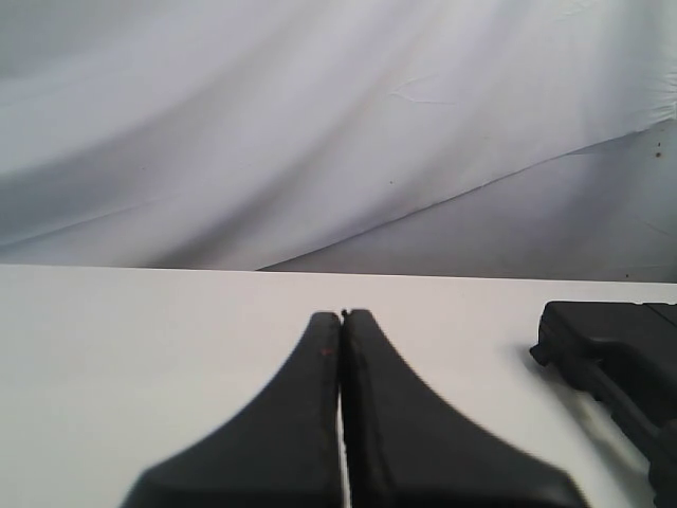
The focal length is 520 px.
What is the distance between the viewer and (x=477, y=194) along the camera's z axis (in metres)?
0.958

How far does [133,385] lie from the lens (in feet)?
1.539

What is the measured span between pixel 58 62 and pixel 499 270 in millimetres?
848

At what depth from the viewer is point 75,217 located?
87.8cm

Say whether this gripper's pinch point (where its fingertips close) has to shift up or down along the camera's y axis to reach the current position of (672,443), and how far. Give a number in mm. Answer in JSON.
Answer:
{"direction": "down", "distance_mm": 117}

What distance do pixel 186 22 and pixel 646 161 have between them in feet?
2.700

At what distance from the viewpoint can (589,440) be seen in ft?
1.418

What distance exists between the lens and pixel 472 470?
0.057 meters

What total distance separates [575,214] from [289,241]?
0.544 metres

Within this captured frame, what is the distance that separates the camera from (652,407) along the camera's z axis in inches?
17.15

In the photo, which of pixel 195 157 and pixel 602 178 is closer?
pixel 195 157

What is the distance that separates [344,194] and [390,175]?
8.9 centimetres

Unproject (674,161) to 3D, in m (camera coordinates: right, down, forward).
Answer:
(0.611, -0.125, 0.953)

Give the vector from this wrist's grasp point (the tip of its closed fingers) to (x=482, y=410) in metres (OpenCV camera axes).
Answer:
(0.127, 0.126, 0.342)

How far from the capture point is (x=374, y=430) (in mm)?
69

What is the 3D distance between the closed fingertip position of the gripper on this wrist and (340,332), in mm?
21

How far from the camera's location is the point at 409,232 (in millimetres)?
980

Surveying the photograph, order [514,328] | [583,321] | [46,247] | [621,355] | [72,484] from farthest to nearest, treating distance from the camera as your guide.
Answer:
[46,247] > [514,328] > [583,321] > [621,355] > [72,484]

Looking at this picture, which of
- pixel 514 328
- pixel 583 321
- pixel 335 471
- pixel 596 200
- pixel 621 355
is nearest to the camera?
pixel 335 471

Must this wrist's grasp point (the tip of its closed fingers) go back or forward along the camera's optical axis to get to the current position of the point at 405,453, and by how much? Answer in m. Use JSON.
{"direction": "back", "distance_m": 0.058}

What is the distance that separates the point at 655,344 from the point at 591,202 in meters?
0.562

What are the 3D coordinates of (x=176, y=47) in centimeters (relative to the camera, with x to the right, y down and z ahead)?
(-24.2, -27.6, 79.0)

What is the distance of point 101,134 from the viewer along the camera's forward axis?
0.825 metres

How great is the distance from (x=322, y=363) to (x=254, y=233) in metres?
0.859

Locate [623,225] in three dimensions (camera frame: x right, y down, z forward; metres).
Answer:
(0.550, -0.009, 1.008)

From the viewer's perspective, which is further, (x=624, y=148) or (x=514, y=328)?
(x=624, y=148)

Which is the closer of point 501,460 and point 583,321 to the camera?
point 501,460
